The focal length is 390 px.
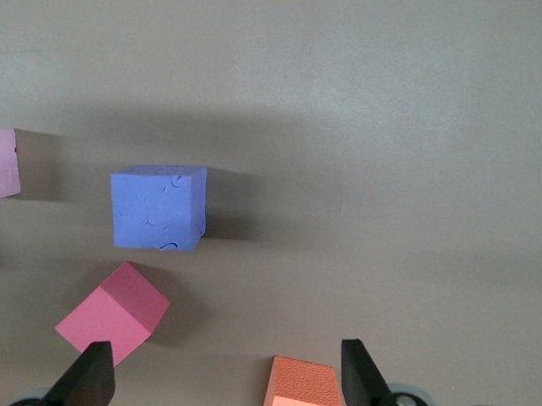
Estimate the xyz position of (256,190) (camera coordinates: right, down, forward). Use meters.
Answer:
(-0.013, -0.011, 0.348)

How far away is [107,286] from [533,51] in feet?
1.303

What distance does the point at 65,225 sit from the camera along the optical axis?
0.358 meters

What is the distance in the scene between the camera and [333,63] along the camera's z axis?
324 millimetres

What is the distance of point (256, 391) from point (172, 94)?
11.81 inches

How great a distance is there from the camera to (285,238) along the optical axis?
0.358 m

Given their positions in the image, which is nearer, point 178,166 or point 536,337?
point 178,166

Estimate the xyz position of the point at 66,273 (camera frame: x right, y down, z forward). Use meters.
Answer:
(-0.199, 0.069, 0.369)

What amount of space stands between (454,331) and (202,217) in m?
0.260

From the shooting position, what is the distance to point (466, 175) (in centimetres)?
34.2

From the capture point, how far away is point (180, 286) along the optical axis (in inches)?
14.56

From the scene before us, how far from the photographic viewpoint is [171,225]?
0.970 feet

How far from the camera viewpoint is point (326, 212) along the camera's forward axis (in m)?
0.351

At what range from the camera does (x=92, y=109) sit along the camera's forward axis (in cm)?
33.5

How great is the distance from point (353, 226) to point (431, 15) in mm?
184

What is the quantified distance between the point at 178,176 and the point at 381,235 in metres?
0.188

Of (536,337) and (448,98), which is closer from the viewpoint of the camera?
(448,98)

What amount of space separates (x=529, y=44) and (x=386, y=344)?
0.940 ft

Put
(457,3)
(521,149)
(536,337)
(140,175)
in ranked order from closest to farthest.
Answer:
(140,175)
(457,3)
(521,149)
(536,337)

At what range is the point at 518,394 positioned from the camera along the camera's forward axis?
1.271 ft

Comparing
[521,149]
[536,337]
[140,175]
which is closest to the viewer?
[140,175]

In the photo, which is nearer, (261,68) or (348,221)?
(261,68)

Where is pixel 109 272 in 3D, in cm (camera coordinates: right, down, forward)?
(-15.7, 6.8, 36.8)
